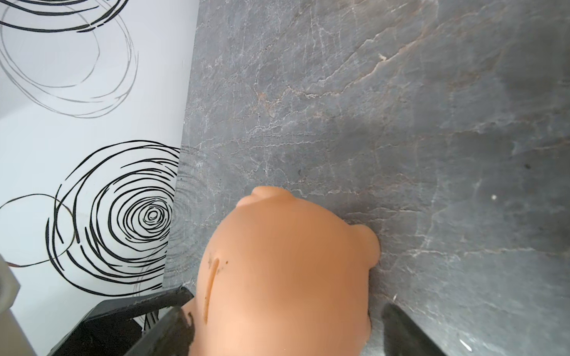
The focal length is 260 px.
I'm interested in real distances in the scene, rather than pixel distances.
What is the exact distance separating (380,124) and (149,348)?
167 mm

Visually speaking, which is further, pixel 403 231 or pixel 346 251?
pixel 403 231

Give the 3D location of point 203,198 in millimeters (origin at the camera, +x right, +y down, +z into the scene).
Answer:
(-125, 30, 399)

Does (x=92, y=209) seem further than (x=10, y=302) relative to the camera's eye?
Yes

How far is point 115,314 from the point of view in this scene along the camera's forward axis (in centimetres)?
18.5

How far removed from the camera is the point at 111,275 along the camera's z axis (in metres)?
0.540

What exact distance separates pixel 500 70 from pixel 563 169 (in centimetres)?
5.1

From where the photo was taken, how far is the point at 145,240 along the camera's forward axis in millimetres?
568

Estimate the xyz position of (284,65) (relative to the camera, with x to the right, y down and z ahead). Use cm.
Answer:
(-0.1, -10.8, 26.4)

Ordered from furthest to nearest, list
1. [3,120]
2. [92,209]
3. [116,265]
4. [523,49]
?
[116,265], [92,209], [3,120], [523,49]

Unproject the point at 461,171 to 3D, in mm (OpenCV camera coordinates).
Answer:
(95, -4, 139)

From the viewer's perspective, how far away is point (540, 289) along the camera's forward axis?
11.5 cm

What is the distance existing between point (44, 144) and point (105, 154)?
88mm

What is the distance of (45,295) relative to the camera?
478mm

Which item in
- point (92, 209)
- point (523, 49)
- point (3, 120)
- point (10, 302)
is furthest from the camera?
point (92, 209)

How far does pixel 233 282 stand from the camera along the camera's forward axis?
0.407ft

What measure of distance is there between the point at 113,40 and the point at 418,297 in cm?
58.5

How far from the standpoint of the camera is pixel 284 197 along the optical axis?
0.487 feet

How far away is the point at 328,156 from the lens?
21.3cm

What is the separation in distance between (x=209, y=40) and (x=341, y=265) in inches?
16.43

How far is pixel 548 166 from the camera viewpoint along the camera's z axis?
114 mm

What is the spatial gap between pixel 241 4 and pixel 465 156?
336mm

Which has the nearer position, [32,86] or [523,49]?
[523,49]
